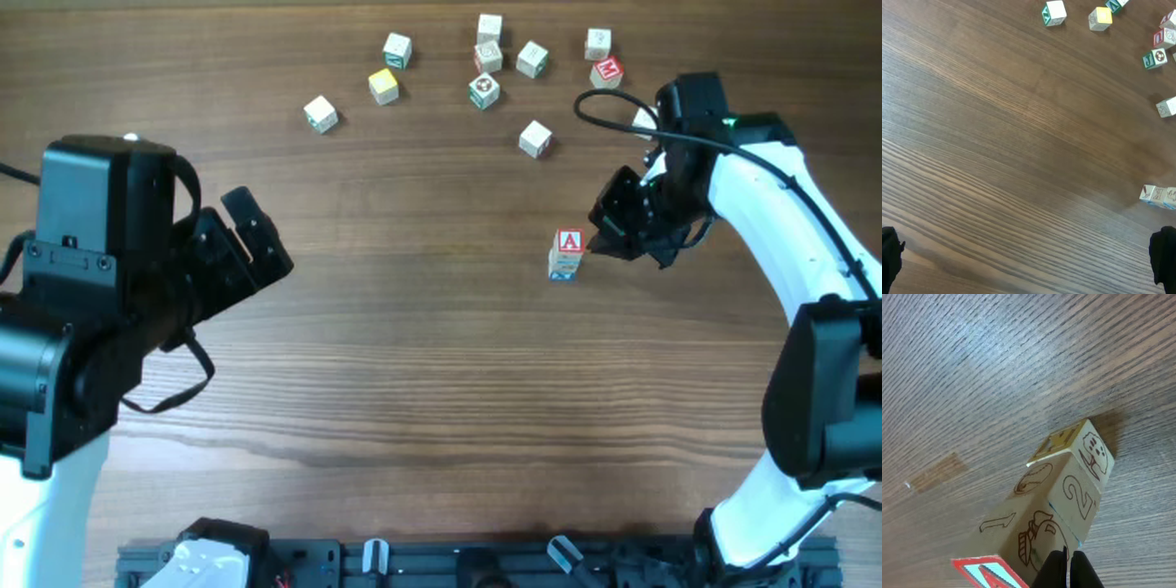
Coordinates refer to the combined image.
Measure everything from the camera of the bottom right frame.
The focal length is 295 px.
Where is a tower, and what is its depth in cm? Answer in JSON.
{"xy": [1051, 512], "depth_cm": 11.4}
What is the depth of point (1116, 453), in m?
0.165
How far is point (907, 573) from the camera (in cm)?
41.6
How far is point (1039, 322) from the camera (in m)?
0.138
